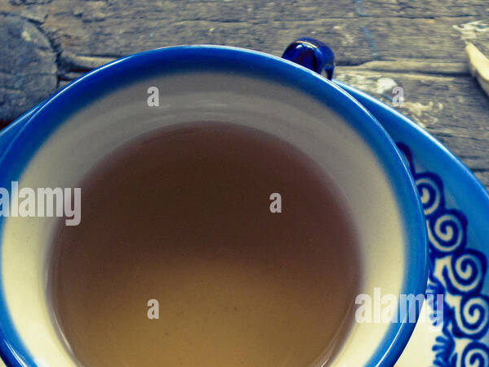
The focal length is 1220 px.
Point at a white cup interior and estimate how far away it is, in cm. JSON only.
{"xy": [189, 108], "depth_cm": 26.1}
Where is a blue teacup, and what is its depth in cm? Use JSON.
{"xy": [189, 103], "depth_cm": 25.9}
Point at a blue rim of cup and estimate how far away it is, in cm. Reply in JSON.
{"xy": [105, 87], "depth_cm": 24.7}
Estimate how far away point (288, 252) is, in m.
0.28
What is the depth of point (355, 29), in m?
0.34
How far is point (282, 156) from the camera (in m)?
0.27
